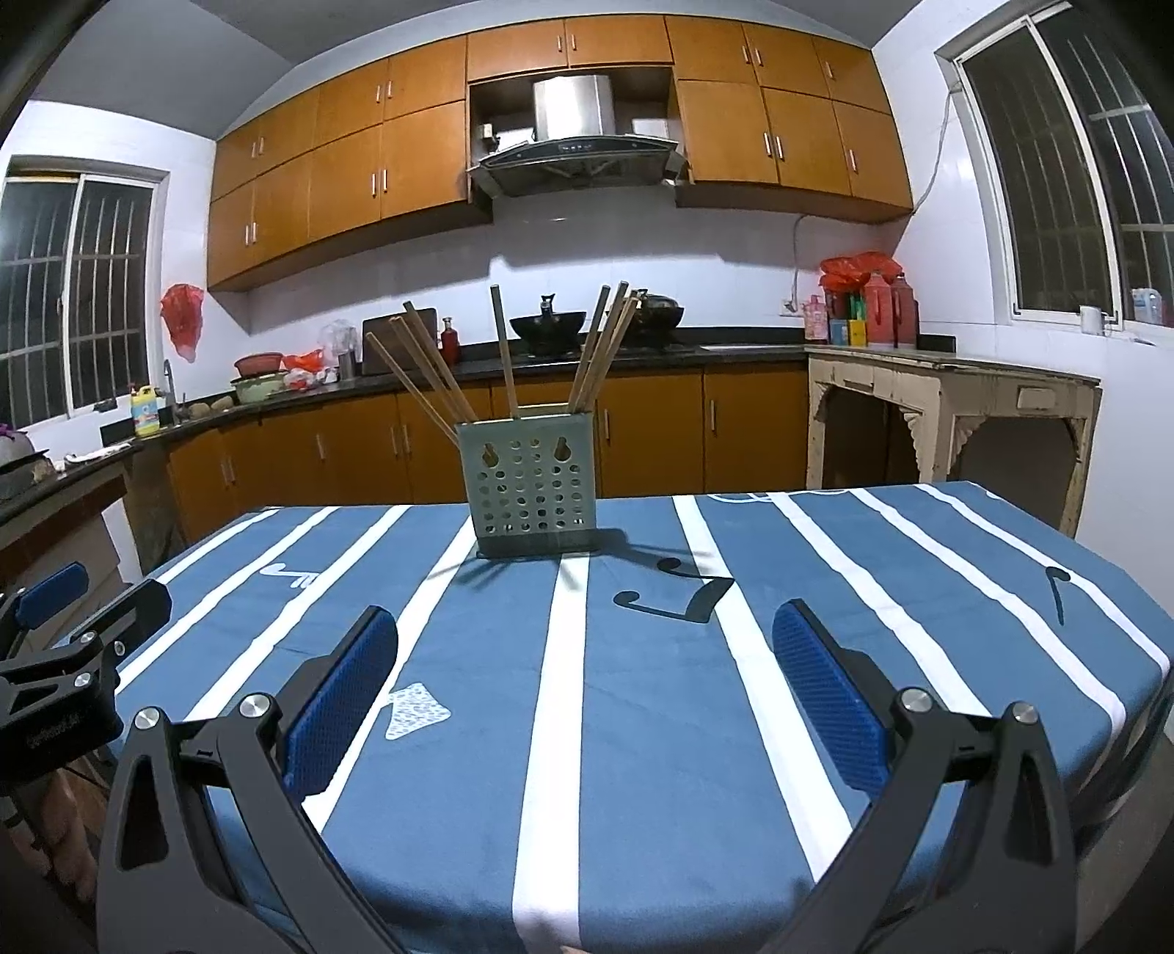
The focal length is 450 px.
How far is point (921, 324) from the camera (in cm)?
165.9
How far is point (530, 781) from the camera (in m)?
0.20
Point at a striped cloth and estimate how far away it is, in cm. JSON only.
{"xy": [585, 756], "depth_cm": 22.0}
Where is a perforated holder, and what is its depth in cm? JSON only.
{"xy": [527, 468], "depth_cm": 44.4}
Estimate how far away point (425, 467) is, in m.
1.73
